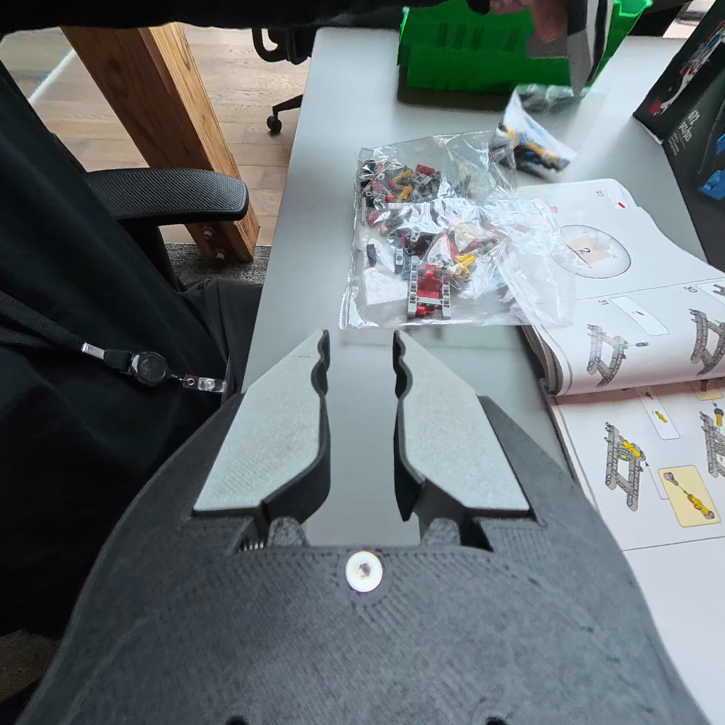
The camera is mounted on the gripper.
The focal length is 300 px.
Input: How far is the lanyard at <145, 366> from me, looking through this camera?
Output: That's 26.3cm.
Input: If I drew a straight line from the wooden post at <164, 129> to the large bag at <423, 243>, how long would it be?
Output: 86.1cm or so.
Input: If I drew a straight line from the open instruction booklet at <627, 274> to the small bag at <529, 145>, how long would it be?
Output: Around 21.9cm, point to point.
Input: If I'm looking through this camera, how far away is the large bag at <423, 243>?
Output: About 33.6cm.
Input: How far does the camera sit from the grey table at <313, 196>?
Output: 37.7cm.
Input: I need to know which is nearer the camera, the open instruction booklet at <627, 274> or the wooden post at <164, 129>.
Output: That would be the open instruction booklet.
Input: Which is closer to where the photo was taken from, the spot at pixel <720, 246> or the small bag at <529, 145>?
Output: Should be the spot at pixel <720, 246>.
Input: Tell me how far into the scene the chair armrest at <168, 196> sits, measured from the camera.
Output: The camera is 38.8cm from the chair armrest at <168, 196>.
